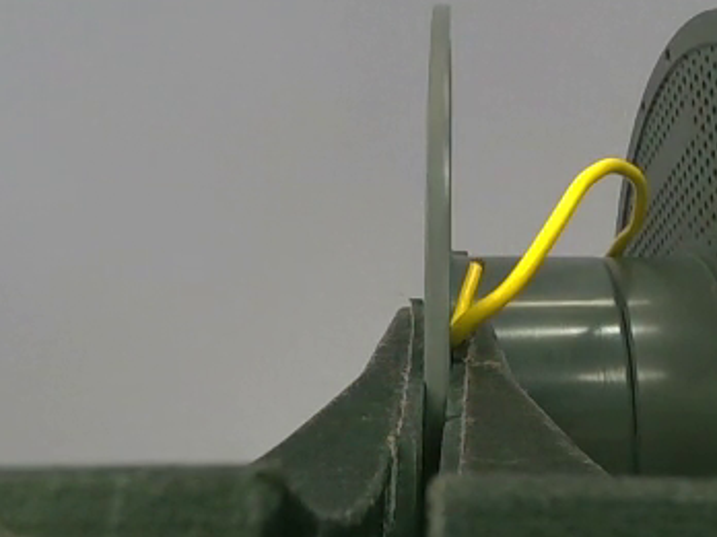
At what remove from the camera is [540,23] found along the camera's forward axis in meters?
0.581

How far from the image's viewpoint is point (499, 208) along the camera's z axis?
0.657 m

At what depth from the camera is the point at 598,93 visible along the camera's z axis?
2.026 feet

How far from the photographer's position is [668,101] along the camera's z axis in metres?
0.194

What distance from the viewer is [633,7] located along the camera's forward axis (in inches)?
23.04

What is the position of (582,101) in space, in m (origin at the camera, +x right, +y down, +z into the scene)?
(0.178, -0.133, 0.620)

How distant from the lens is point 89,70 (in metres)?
0.554

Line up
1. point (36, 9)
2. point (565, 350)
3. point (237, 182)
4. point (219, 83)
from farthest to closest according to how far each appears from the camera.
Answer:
point (237, 182) → point (219, 83) → point (36, 9) → point (565, 350)

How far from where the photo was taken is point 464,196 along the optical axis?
0.646 metres

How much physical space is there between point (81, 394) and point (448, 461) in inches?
25.34

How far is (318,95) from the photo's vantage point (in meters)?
0.585

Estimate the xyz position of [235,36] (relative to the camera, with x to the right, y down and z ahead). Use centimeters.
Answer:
(-8.1, -15.8, 55.5)

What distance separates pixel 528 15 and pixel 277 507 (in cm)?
58.5

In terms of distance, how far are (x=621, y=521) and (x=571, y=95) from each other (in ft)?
2.040

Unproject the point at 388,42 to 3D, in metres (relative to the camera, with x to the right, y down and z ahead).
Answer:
(0.022, -0.162, 0.572)

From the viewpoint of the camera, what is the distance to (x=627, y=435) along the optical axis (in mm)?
161

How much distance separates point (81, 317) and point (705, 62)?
55.9 centimetres

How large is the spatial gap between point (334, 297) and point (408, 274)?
63 millimetres

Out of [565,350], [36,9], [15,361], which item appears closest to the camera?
[565,350]

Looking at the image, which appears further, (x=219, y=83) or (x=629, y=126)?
(x=629, y=126)

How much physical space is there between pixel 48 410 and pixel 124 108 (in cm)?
26.1

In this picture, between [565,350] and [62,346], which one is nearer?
[565,350]

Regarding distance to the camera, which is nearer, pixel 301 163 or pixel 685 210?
pixel 685 210
